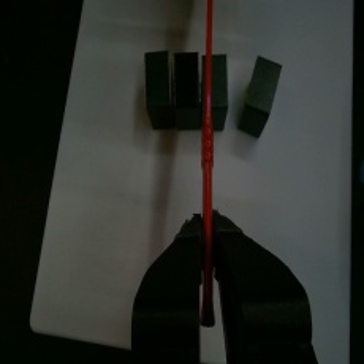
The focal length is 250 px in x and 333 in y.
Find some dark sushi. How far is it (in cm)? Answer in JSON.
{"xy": [182, 87], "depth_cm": 18.9}
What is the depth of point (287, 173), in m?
0.216
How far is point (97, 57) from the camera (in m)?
0.235
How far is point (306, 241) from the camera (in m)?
0.206
